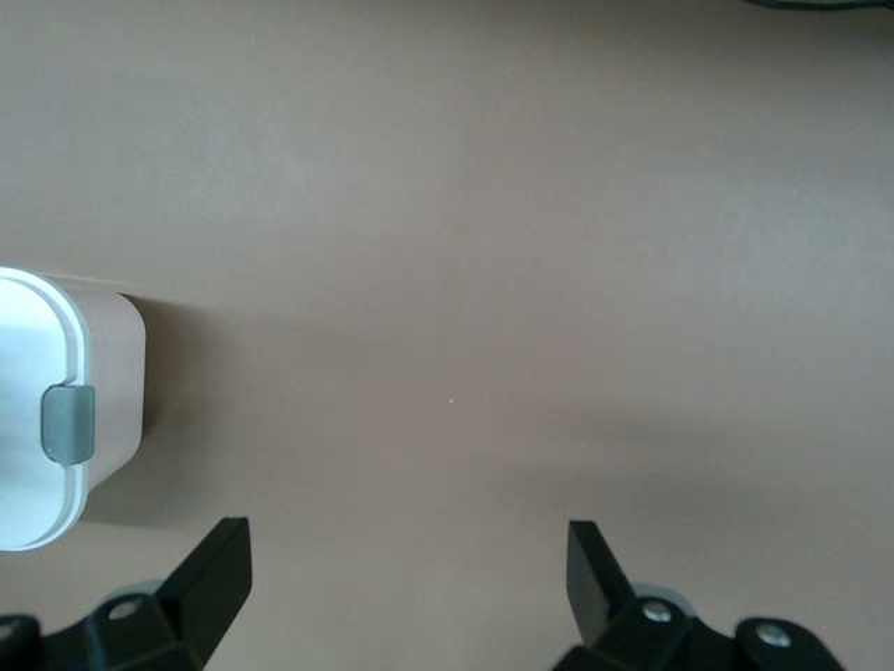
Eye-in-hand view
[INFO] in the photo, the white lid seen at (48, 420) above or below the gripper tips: above
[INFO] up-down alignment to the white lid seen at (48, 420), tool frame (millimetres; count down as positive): 36
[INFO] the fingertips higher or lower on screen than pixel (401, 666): higher
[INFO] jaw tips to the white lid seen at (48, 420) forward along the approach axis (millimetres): 264
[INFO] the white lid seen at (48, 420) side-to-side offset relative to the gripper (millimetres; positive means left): 308
